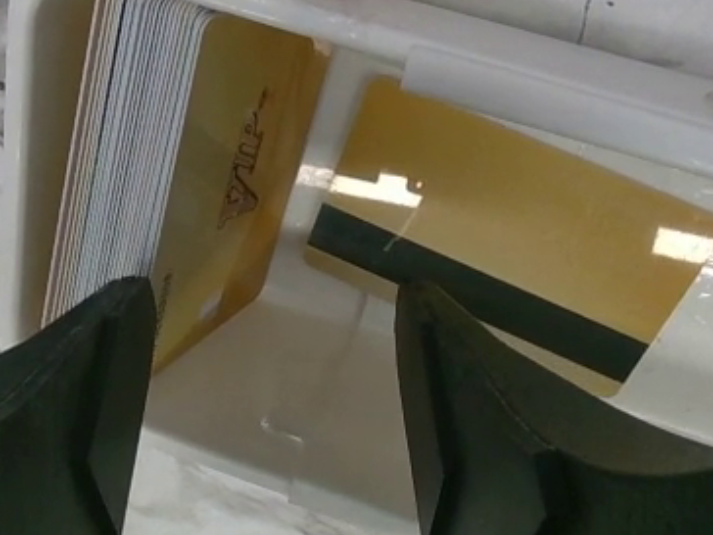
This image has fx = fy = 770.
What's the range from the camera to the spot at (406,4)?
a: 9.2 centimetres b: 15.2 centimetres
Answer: b
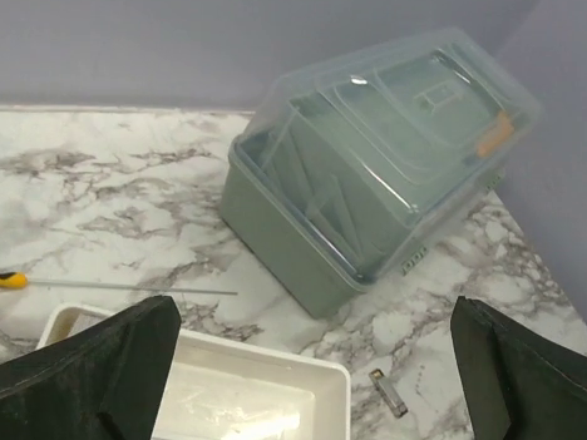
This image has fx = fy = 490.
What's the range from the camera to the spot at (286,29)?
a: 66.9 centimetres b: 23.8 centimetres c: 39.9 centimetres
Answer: a
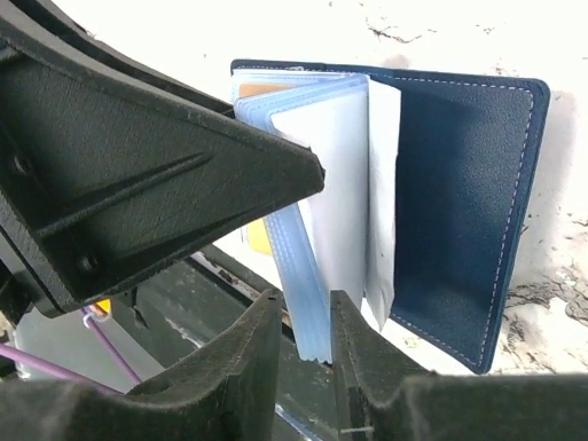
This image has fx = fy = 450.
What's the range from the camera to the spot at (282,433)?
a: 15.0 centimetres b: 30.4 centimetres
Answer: b
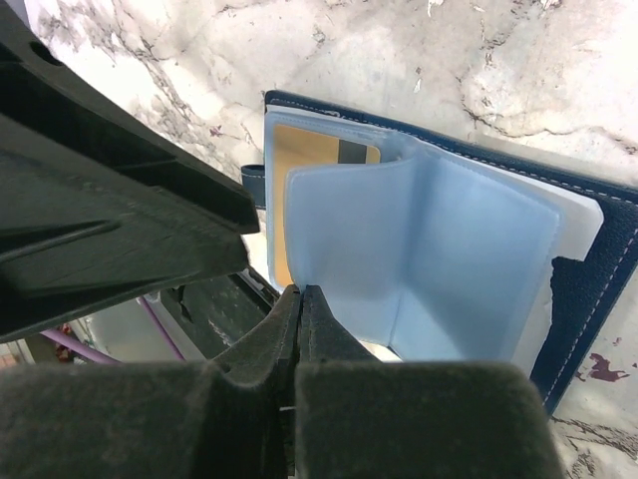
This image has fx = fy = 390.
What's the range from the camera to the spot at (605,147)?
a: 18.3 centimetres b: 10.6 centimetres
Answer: b
